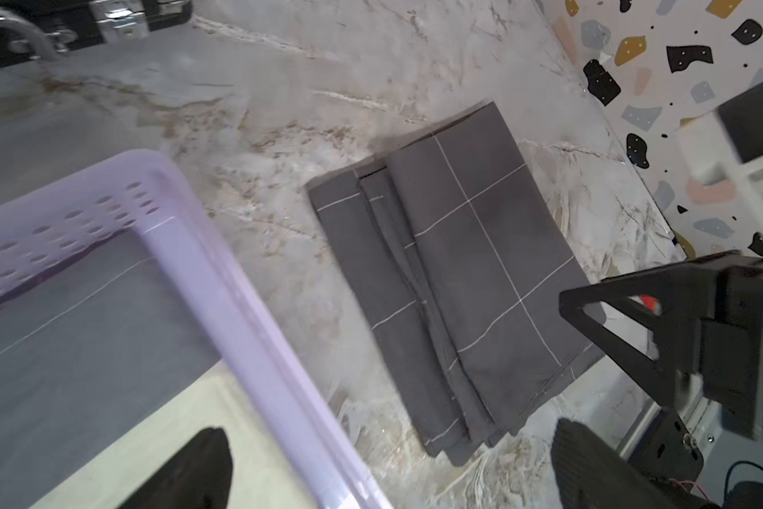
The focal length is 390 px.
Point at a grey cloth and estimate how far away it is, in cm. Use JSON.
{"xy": [454, 256], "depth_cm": 34.0}
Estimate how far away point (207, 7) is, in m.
0.306
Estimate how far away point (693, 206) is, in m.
0.500
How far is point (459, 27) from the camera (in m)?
0.399
